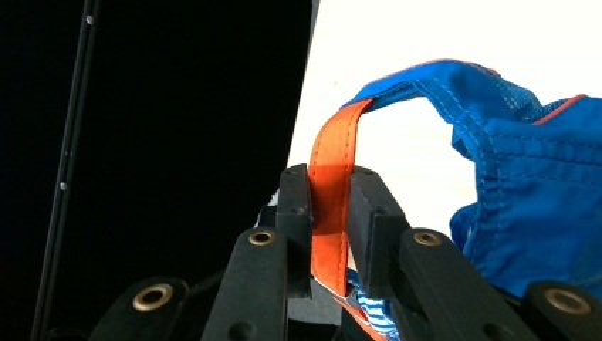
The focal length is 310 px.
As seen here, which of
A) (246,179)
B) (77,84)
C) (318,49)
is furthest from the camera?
(246,179)

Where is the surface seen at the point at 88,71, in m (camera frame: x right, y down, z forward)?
(-0.658, -0.306, 0.952)

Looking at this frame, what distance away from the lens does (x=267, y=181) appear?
1.435 meters

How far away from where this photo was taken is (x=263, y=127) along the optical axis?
1.368 m

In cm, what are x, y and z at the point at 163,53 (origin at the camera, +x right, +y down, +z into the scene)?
(-47.5, -40.7, 107.0)

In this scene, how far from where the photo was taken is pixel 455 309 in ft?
0.170

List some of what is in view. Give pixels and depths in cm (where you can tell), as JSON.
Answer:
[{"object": "orange strap", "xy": [332, 206], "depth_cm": 11.4}, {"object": "blue fabric", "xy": [526, 176]}]

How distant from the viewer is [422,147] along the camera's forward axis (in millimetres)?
449

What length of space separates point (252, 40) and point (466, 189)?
3.648 feet

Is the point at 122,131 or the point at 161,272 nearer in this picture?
the point at 122,131

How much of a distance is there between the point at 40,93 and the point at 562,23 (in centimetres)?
118.7

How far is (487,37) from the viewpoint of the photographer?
395mm

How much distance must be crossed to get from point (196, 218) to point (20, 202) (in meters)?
0.546

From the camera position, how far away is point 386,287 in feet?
0.267

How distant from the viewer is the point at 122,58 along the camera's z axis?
999 millimetres

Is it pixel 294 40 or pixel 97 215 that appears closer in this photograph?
pixel 97 215

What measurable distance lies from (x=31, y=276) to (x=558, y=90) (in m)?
1.356

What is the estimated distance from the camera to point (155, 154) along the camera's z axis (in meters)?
1.114
